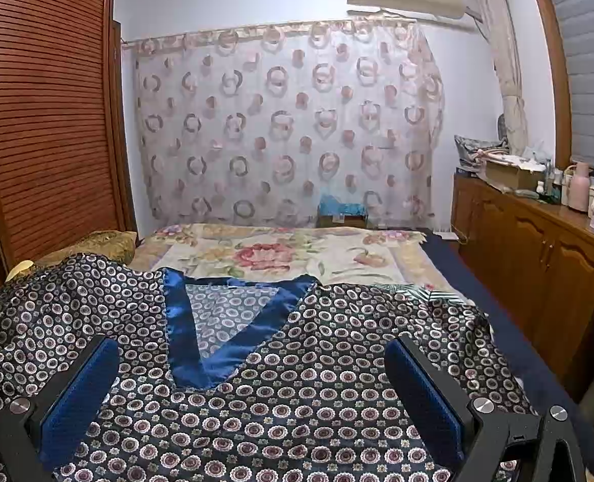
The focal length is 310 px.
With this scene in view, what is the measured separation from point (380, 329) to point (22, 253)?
1029mm

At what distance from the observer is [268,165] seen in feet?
7.175

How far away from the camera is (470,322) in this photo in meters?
0.378

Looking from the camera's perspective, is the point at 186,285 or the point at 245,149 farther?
the point at 245,149

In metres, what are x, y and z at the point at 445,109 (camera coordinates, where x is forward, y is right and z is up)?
(2.017, 1.123, 0.962)

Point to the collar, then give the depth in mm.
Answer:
[225,334], 368 mm

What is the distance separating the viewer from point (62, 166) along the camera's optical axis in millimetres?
918

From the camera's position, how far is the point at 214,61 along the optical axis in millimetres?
1942

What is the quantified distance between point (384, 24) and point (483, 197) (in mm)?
1359

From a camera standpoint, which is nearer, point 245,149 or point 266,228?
point 266,228

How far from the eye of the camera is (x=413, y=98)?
78.07 inches

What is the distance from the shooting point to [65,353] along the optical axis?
0.288 meters

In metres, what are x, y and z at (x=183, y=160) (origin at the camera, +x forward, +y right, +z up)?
(2.178, -0.825, 0.601)

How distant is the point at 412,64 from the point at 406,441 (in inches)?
91.73

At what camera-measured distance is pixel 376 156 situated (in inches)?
84.24

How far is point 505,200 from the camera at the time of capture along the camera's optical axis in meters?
1.501

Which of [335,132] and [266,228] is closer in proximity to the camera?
[266,228]

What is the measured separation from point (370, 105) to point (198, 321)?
2.054 metres
